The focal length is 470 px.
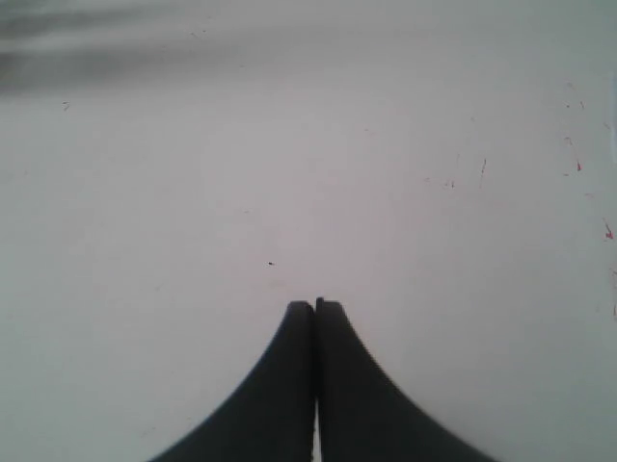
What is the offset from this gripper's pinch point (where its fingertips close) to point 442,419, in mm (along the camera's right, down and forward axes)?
(60, 64, 100)

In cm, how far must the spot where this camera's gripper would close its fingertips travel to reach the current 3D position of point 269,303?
15.4

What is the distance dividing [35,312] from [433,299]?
227mm

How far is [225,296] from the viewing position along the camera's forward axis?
0.276 metres

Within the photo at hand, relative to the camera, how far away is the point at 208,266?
294mm

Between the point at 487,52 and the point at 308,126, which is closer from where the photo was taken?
the point at 308,126

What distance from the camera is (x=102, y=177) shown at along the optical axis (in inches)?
14.30

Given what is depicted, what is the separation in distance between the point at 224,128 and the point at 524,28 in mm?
340

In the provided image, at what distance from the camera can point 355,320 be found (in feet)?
0.852

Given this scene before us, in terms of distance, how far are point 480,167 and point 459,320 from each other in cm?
13.5

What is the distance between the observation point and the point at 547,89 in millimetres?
416

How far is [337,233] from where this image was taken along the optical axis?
1.011ft

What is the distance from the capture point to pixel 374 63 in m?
0.473

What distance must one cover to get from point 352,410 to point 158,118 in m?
0.390

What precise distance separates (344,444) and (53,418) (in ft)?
0.725

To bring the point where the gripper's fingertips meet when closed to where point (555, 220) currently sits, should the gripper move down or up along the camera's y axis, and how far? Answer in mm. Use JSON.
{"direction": "up", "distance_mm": 25}

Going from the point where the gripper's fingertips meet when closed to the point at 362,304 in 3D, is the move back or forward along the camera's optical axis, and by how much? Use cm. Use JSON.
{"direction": "forward", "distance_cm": 14.8}

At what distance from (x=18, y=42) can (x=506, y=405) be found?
0.602 metres

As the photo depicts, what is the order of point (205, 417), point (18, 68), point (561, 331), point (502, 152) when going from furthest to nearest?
point (18, 68) > point (502, 152) > point (561, 331) > point (205, 417)

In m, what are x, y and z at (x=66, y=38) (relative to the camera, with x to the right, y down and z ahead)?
(-0.276, -0.197, 0.549)

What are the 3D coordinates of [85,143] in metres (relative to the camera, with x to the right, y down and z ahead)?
(-0.184, -0.054, 0.396)

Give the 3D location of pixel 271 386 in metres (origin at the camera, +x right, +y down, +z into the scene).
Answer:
(-0.006, 0.029, 0.078)

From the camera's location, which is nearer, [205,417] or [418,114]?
[205,417]

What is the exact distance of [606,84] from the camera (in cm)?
41.5

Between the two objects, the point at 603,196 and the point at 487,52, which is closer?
the point at 603,196

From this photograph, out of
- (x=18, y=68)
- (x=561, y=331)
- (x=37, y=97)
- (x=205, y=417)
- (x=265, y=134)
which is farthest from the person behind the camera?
(x=18, y=68)

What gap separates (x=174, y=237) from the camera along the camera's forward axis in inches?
12.33
